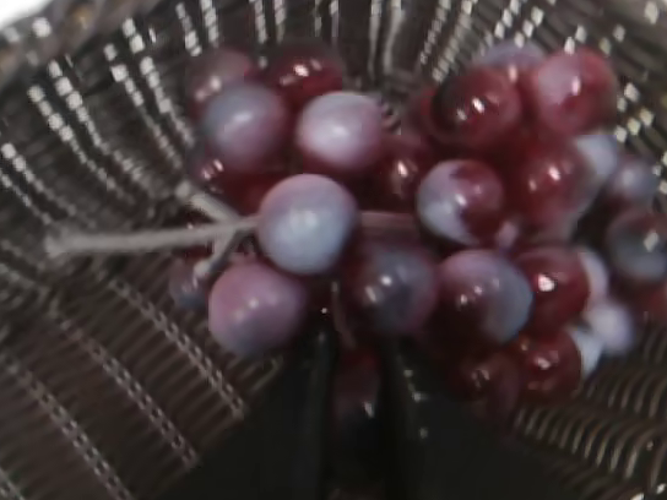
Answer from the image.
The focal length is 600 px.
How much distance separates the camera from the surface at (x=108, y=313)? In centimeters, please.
21.6 centimeters
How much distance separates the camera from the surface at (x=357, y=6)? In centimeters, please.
24.9 centimeters
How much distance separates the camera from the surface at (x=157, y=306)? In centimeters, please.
21.7 centimeters
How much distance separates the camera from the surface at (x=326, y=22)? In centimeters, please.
24.3 centimeters
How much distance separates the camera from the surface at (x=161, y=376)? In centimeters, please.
21.3 centimeters
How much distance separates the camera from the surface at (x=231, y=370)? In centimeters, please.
21.4 centimeters
